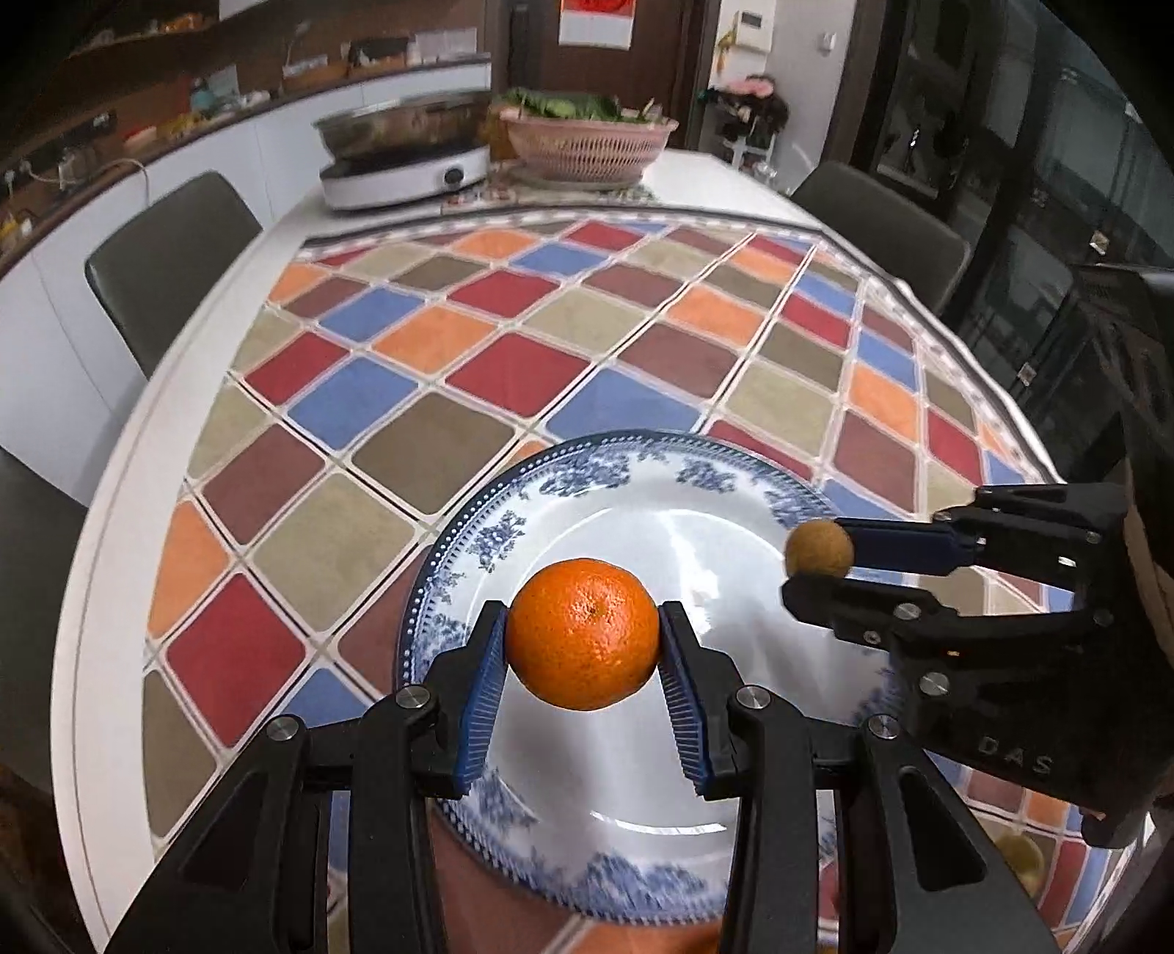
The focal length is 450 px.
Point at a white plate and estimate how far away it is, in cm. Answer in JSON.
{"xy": [585, 806], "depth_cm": 13.5}
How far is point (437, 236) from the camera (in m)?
0.398
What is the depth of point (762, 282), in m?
0.379
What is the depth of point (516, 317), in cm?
30.6
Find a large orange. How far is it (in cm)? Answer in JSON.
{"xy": [580, 627], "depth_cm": 9.9}
